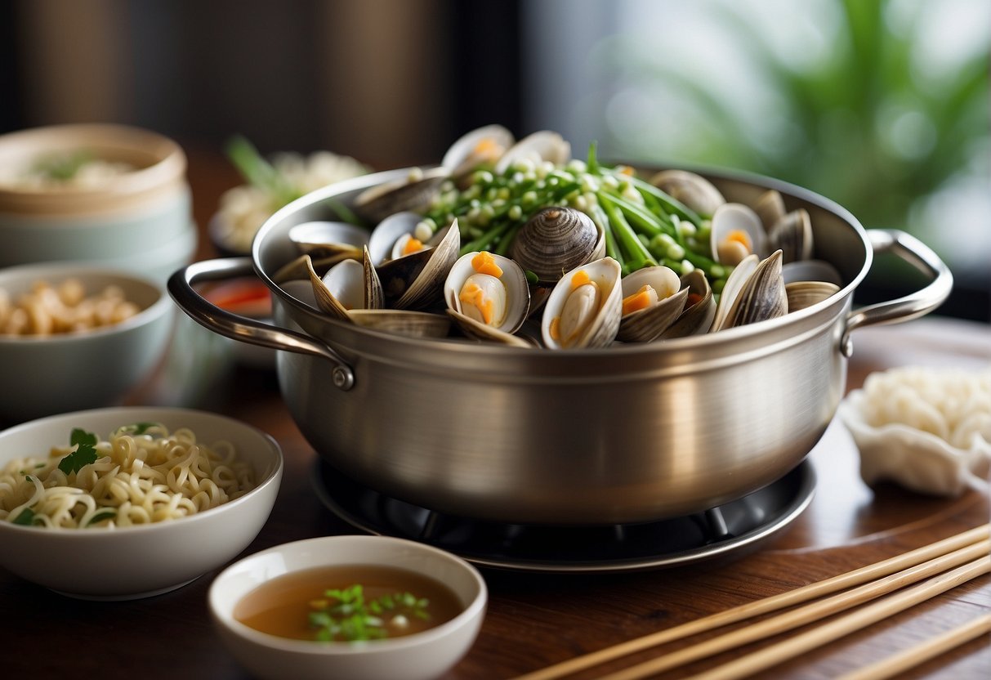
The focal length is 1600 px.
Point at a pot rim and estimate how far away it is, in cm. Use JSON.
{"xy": [569, 359], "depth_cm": 65.0}
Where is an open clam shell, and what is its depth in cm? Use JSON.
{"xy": [584, 307], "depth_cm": 70.7}
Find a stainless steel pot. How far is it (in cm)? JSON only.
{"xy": [567, 396], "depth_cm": 66.0}
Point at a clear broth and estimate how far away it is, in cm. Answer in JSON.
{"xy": [311, 586], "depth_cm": 67.3}
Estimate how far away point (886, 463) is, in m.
0.804
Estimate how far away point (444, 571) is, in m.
0.672
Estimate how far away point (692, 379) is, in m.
0.668
